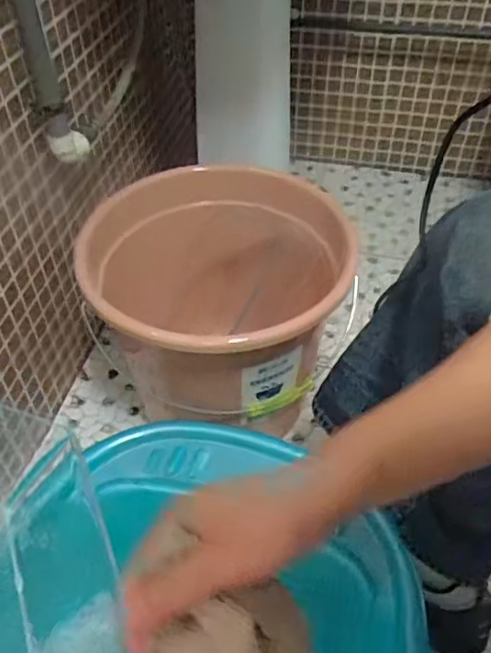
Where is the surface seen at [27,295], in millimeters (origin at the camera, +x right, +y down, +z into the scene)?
(-290, -41, 797)

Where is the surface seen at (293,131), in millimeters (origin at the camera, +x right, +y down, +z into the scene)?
(111, -452, 1423)

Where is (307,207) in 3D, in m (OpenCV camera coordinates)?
(0.086, -0.164, 0.844)

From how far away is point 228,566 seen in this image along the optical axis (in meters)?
0.259

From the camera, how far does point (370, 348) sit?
0.620 metres

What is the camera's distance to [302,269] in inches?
32.29

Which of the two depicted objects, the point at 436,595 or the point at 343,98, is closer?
the point at 436,595

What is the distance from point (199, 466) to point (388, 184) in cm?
94.5

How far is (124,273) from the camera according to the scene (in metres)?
0.968

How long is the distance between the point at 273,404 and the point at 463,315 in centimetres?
33.7

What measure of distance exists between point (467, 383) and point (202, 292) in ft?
2.317

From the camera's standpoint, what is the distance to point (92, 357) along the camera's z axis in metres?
1.008

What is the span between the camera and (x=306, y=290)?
82.2cm

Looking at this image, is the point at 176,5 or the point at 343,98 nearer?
the point at 176,5

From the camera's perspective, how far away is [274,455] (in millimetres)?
642

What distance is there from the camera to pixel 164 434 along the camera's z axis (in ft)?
2.156

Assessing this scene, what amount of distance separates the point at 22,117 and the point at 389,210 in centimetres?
80.4

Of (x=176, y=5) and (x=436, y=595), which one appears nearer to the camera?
(x=436, y=595)

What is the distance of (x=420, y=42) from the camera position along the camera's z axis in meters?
1.230

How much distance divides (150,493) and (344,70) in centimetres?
104.1

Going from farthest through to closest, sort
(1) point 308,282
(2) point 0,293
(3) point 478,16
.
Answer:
1. (3) point 478,16
2. (1) point 308,282
3. (2) point 0,293

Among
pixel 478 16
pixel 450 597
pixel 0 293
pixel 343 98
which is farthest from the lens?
pixel 343 98

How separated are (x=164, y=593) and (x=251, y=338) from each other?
387 mm
